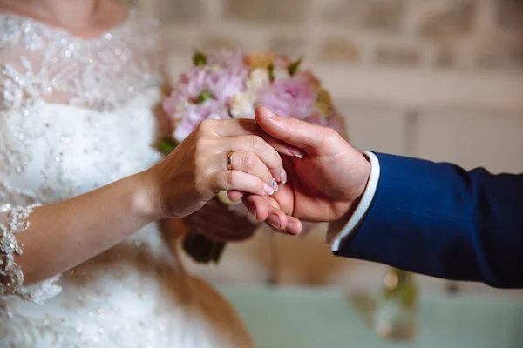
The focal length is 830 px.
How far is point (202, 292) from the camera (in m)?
1.07
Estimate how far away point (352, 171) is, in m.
0.84
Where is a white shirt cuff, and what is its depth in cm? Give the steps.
Location: (360, 211)
Edge pixels: (332, 250), (378, 161)
Size in pixels = sqrt((378 - 332)^2 + (250 - 161)^2) = 100 px
Real size ≈ 10.6 cm
Depth = focal length * real size / size in pixels = 830 * 10.6 / 100 = 88.0 cm
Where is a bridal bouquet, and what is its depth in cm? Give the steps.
Location: (240, 101)
Edge pixels: (184, 247), (280, 56)
Size in pixels = sqrt((280 - 184)^2 + (247 - 56)^2) = 214 px
Real size ≈ 24.5 cm
Depth = focal length * real size / size in pixels = 830 * 24.5 / 214 = 95.0 cm
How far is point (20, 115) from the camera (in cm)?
92.1
